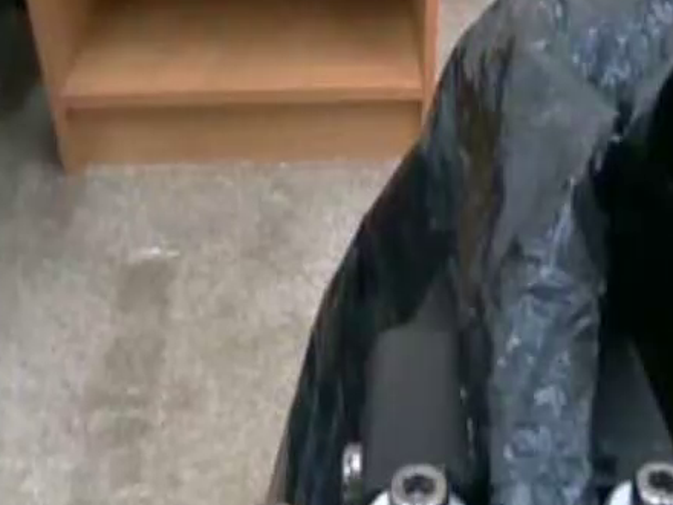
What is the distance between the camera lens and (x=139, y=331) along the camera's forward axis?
673 millimetres

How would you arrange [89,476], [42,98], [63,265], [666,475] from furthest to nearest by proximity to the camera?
[42,98], [63,265], [89,476], [666,475]

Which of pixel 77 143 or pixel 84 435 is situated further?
pixel 77 143

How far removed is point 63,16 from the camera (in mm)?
810

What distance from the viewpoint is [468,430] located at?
0.337ft

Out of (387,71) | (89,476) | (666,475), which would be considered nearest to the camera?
(666,475)

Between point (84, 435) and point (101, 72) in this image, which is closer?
point (84, 435)

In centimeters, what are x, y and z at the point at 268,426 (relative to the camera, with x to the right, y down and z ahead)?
(-5.3, 10.4, 59.9)

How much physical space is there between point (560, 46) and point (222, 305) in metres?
0.59

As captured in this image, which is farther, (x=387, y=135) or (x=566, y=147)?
(x=387, y=135)

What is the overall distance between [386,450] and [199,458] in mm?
502

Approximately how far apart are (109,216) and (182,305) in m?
0.14

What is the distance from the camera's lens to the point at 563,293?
0.10 m

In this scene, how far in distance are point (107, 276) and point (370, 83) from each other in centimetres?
30.4

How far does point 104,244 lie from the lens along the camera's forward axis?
2.462ft

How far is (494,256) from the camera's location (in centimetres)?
10.8

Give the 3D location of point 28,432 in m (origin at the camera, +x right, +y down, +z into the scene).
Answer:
(-0.237, 0.106, 0.601)

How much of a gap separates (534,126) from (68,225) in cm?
72.0

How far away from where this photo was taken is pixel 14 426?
1.990ft

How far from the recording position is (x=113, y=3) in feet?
3.08

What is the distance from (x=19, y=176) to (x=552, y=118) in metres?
0.80

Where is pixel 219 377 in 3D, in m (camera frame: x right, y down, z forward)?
(-0.096, 0.079, 0.635)

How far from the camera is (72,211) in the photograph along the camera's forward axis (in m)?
0.79
